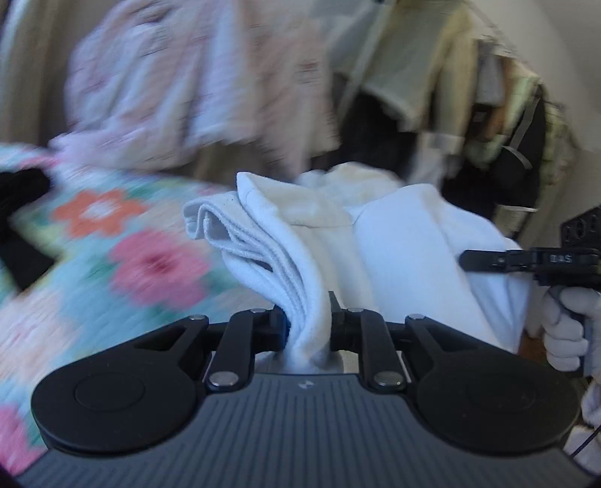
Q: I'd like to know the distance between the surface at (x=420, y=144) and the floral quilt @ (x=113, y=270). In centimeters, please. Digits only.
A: 120.8
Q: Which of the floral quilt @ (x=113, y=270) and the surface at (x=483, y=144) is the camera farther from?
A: surface at (x=483, y=144)
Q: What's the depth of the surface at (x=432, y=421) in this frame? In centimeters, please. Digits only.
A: 4.2
